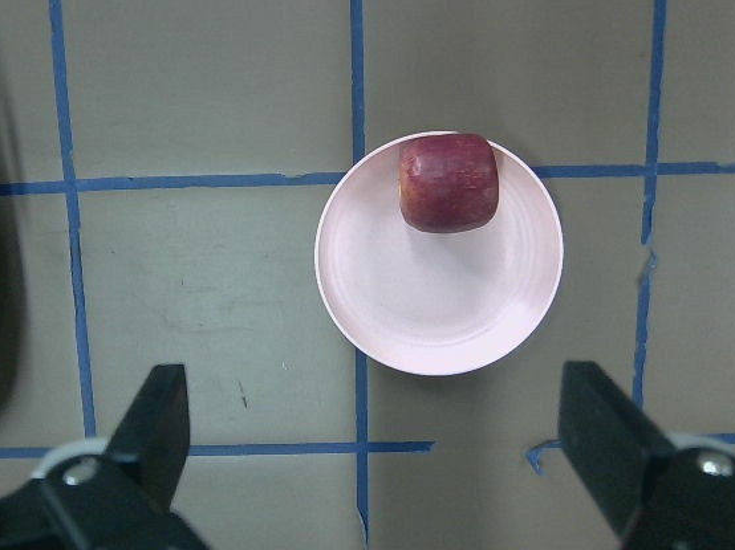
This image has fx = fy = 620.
**how wide is the apple, more than 10 cm? (Y/N)**
N

**depth of the apple
Tell me briefly.**
Roughly 43.6 cm.

